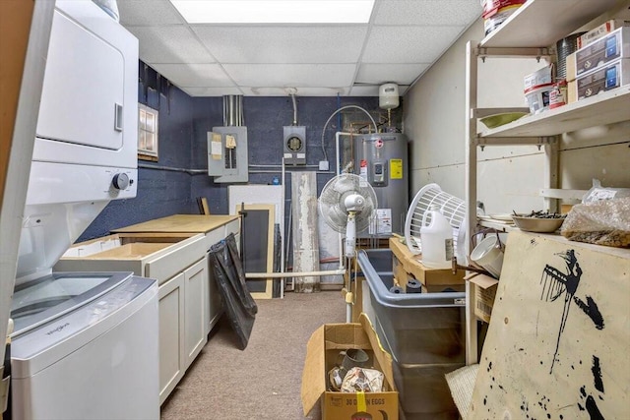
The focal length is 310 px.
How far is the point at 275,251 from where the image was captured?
12.3 ft

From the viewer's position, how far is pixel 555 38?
1140 mm

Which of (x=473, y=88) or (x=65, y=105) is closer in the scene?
(x=65, y=105)

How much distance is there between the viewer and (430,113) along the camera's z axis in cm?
289

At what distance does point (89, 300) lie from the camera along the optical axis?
1.03m

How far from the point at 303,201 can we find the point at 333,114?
1.12 m

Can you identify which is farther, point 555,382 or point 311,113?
point 311,113

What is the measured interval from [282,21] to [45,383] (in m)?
2.18

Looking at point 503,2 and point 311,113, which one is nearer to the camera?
point 503,2

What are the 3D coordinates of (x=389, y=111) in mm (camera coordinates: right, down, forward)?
(873, -1156, 3670)

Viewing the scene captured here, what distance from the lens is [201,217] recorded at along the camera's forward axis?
3172 millimetres

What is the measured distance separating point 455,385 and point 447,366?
184mm

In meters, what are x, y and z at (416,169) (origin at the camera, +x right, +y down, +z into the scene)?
(1.09, -0.43, 3.35)

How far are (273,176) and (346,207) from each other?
1.86 metres

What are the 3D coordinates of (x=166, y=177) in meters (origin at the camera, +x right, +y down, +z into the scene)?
(-1.54, -0.34, 3.24)

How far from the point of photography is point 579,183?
1.21 meters

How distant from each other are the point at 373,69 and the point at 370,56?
12.4 inches

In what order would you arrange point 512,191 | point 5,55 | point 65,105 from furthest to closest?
point 512,191 → point 65,105 → point 5,55

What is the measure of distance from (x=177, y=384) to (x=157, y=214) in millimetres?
1645

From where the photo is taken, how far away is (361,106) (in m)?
3.82

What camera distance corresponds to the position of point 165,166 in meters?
3.21

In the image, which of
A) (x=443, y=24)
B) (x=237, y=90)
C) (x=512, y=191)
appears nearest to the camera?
(x=512, y=191)

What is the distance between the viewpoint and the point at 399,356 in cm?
142
